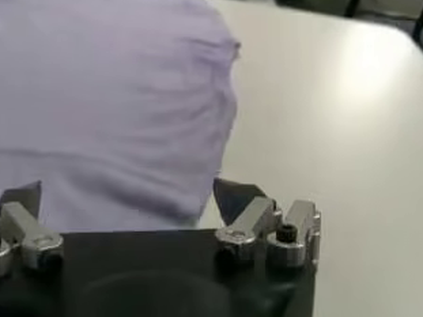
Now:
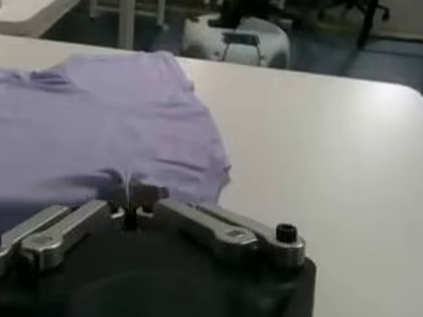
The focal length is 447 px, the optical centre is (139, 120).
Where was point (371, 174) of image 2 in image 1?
[357, 95]
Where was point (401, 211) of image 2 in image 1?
[385, 126]
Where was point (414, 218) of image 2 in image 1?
[396, 132]
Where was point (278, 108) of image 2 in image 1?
[268, 36]
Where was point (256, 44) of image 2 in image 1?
hidden
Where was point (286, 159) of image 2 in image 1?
[275, 78]
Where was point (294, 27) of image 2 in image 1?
out of view
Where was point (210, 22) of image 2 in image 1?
out of view
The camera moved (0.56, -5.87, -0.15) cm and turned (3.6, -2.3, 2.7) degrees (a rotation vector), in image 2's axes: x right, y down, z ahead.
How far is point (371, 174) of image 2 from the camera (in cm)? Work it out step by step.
Match in image 1: (357, 95)
Lens distortion: small
Without the rotation = (357, 95) rotated by (-3.6, 2.3, -2.7) degrees = (378, 112)
Shift in y = 112 - 174 = -62 px
Pixels from centre = 112 - 120 = -8 px
Depth = (focal length * move down - pixels from centre * move ahead) / shift = (447 * (-5.87) - (-8) * (-0.15)) / (-62) = (-2623.89 - 1.2) / (-62) = -2625.09 / (-62) = 42.3 cm
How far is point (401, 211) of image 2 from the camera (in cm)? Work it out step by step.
Match in image 1: (385, 126)
Lens distortion: small
Without the rotation = (385, 126) rotated by (-3.6, 2.3, -2.7) degrees = (410, 142)
Shift in y = 142 - 211 = -69 px
Pixels from centre = 142 - 120 = 22 px
Depth = (focal length * move down - pixels from centre * move ahead) / shift = (447 * (-5.87) - 22 * (-0.15)) / (-69) = (-2623.89 - (-3.3)) / (-69) = -2620.59 / (-69) = 38.0 cm
